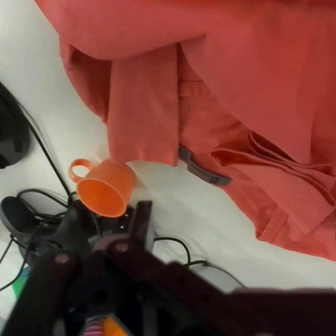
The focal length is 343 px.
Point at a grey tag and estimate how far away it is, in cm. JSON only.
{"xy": [204, 173], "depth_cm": 32.7}
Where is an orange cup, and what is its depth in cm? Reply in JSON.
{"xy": [106, 186], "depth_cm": 36.0}
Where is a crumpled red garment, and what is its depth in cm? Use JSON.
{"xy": [251, 93], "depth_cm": 23.8}
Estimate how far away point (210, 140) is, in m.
0.306
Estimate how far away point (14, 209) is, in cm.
48.1
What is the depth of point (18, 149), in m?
0.394
